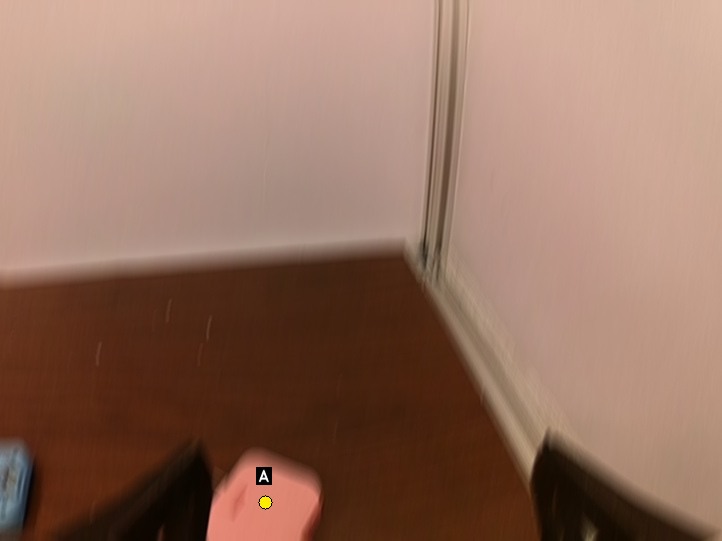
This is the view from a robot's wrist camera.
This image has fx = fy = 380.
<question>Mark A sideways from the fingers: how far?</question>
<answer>left by 0.057 metres</answer>
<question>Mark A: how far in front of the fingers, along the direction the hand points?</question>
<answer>0.049 metres</answer>
